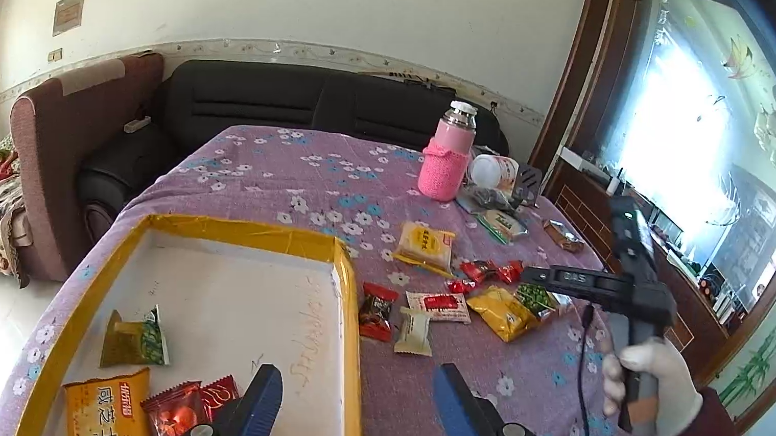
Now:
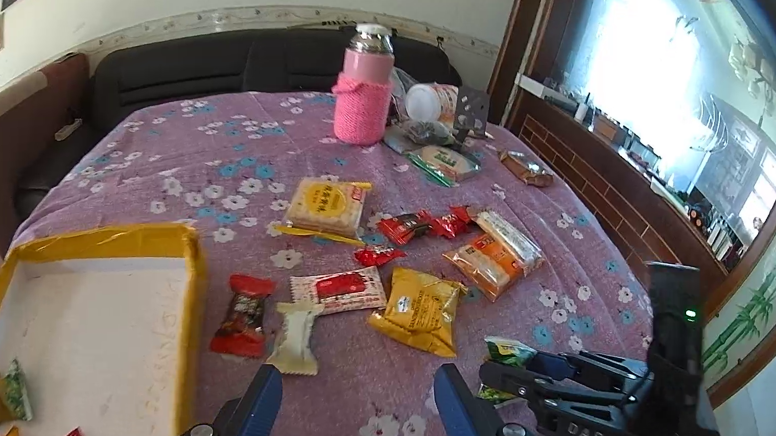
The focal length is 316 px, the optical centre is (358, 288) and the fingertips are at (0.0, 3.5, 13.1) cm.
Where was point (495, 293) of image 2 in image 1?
[539, 324]
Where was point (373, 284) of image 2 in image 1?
[462, 305]
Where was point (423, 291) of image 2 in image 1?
[499, 312]
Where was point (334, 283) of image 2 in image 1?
[437, 300]
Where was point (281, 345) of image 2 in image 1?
[408, 334]
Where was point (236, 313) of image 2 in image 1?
[374, 308]
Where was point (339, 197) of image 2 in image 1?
[435, 241]
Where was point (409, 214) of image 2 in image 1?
[481, 261]
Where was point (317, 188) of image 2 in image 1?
[419, 230]
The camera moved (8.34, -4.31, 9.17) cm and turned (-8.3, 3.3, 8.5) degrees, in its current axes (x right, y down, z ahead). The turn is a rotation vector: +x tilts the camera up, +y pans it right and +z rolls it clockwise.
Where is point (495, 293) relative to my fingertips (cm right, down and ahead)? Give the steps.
Match in image 1: (539, 324)
Lens distortion: large, but it has little effect on this depth
Without the rotation = (539, 324) rotated by (8.3, -3.3, -8.5) degrees = (515, 253)
Shift in y = 253 - 293 = -40 px
Pixels from centre = 253 - 288 = -35 px
Depth = (focal length * move down - pixels from centre * move ahead) / shift = (316 * (-4.31) - (-35) * 9.17) / (-40) = (-1361.96 - (-320.95)) / (-40) = -1041.01 / (-40) = 26.0 cm
Right of the camera ≈ 12.2 cm
Down from the camera ≈ 0.4 cm
Offset = (right, down, depth) - fingertips = (12.2, 0.4, 26.0) - (0.0, 3.5, 13.1) = (12.2, -3.1, 12.9) cm
Is that point where the fingertips would close? no
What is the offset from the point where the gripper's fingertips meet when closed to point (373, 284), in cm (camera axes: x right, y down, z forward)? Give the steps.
Match in image 1: (462, 305)
Lens distortion: too large to triangulate
Depth ≈ 25.6 cm
Right of the camera = (x - centre x) * depth / focal length = (373 - 358) * 25.6 / 316 = 1.2 cm
Down from the camera = (y - centre y) * depth / focal length = (284 - 288) * 25.6 / 316 = -0.3 cm
Offset = (right, down, depth) - fingertips = (1.2, -0.3, 25.6) - (0.0, 3.5, 13.1) = (1.2, -3.8, 12.5) cm
Is that point where the fingertips would close? no
